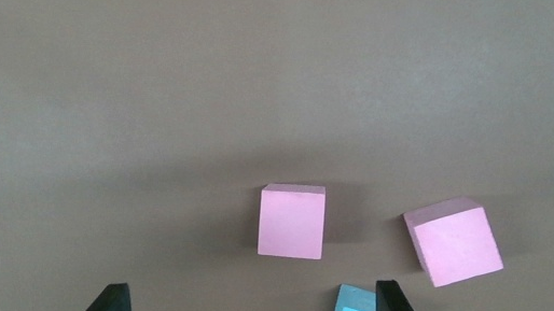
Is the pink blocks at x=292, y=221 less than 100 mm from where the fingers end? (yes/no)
No.
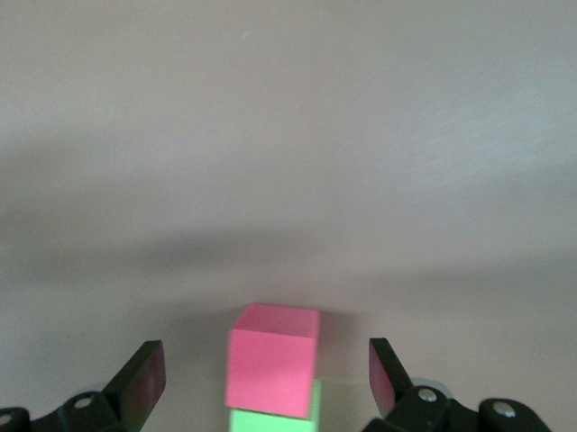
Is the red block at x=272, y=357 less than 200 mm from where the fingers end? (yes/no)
Yes.
